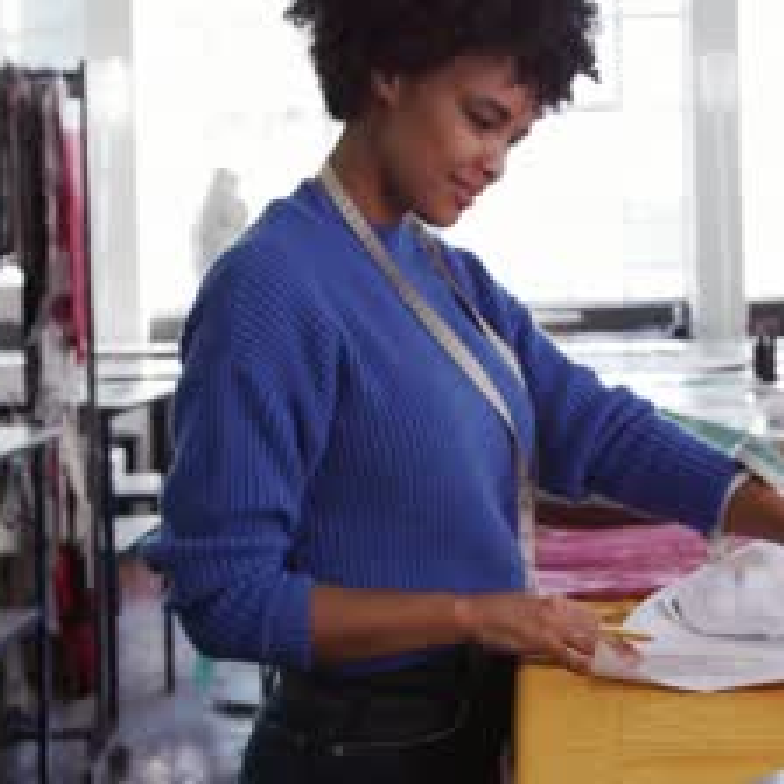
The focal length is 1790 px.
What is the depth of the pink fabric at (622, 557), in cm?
193.2
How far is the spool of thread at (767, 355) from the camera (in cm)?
491.4
